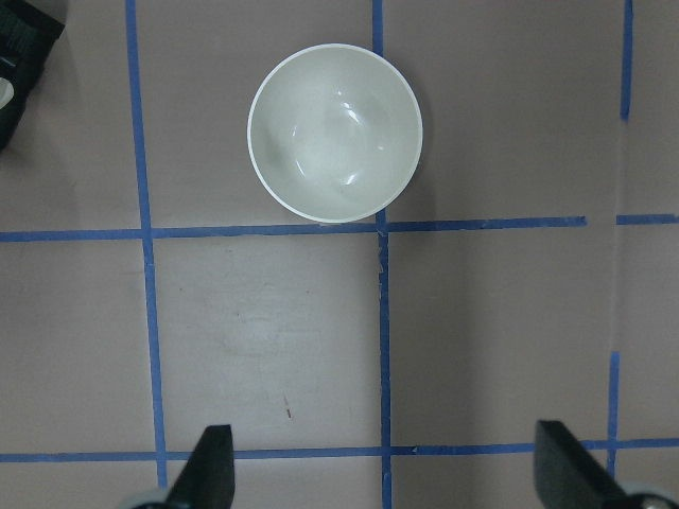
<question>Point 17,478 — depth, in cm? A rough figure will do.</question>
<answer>Its depth is about 53 cm.</answer>
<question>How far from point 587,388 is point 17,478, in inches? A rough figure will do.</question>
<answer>Somewhere around 24 in.</answer>
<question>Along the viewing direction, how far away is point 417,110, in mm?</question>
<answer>Approximately 430 mm.</answer>
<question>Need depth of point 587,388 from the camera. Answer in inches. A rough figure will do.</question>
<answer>Approximately 20 in.</answer>
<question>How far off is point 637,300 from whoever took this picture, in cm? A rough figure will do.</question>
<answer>Looks like 51 cm.</answer>
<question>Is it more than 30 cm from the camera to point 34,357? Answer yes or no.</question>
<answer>Yes</answer>
